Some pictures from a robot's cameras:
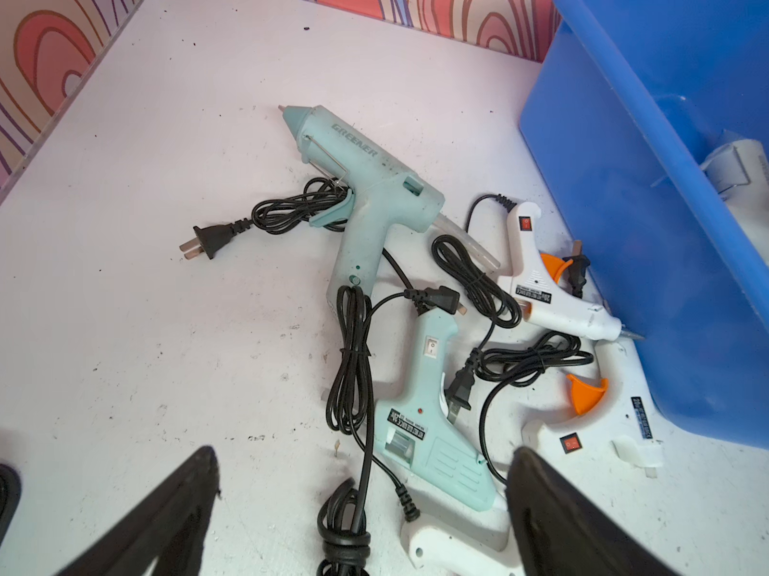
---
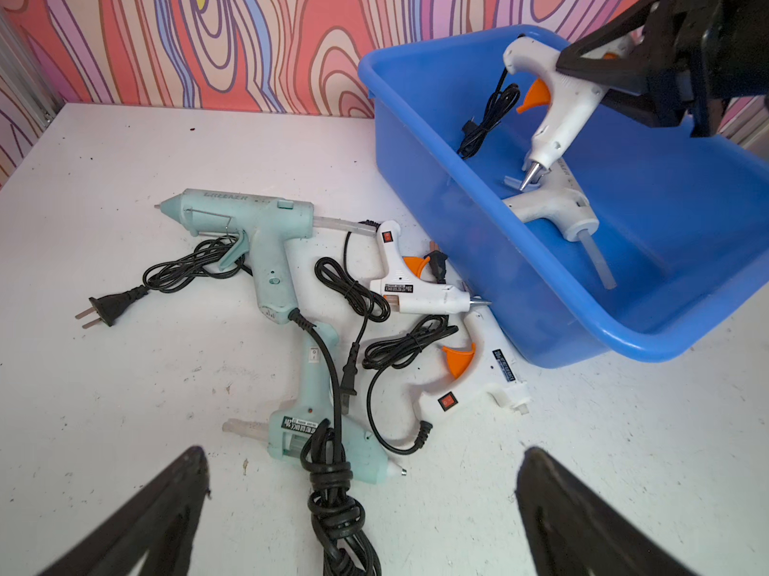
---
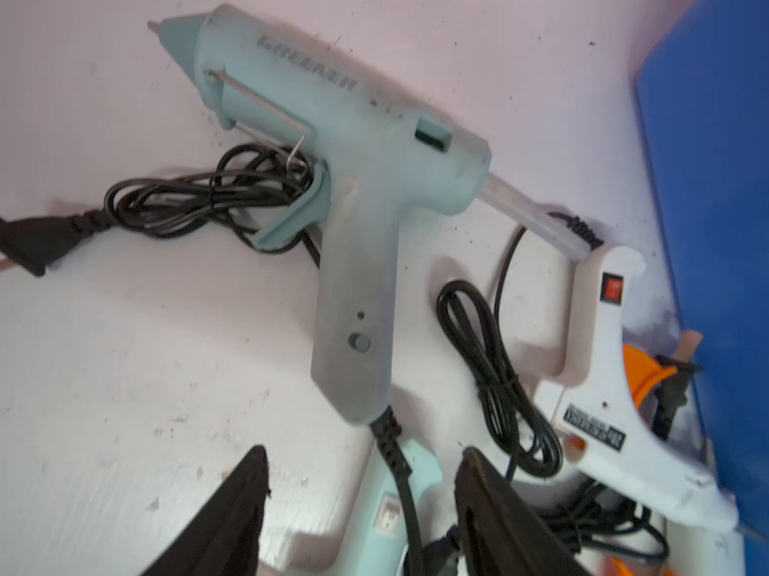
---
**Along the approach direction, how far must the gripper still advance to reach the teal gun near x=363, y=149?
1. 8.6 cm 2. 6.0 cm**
1

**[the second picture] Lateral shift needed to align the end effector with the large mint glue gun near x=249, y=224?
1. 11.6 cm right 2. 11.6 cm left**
2

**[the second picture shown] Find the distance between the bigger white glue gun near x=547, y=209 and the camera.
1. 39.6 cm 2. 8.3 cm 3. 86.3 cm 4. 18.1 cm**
1

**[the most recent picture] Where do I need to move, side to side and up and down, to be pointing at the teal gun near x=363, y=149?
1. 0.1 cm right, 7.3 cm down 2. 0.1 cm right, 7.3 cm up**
2

